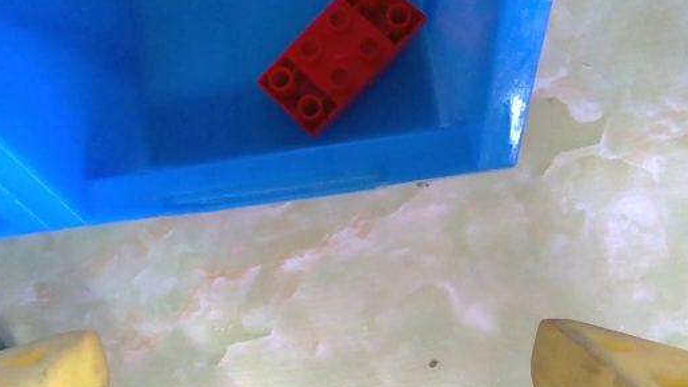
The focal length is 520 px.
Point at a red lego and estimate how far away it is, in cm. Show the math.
Position in the image: (366, 27)
Edge pixels: (314, 23), (372, 80)
Size in pixels = sqrt((372 - 314)^2 + (80 - 23)^2) = 81 px
Real size ≈ 3.2 cm
Depth = focal length * real size / size in pixels = 520 * 3.2 / 81 = 20.5 cm
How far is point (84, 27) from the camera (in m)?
0.190
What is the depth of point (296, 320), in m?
0.217
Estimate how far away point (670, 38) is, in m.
0.208
